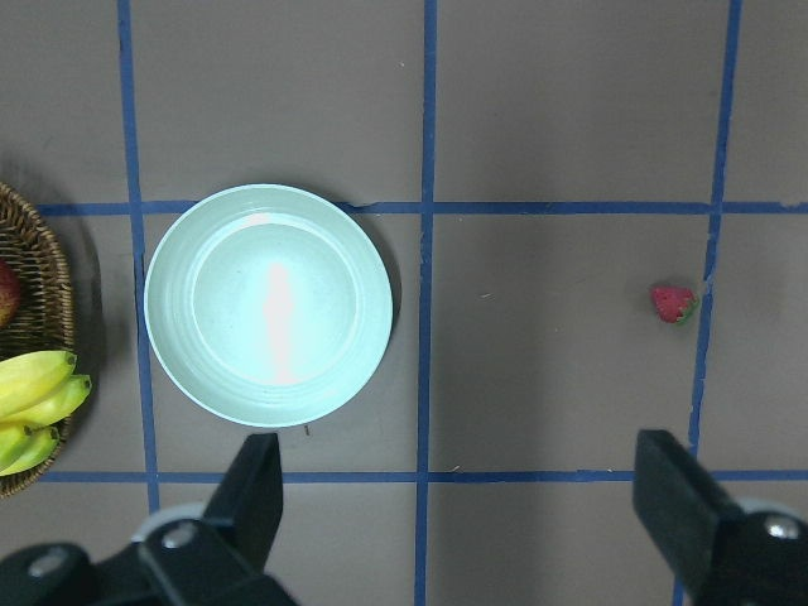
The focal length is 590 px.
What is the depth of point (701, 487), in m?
0.11
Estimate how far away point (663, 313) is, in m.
0.48
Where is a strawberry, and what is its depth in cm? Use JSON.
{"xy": [674, 302], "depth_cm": 47.5}
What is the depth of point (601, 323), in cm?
50.1
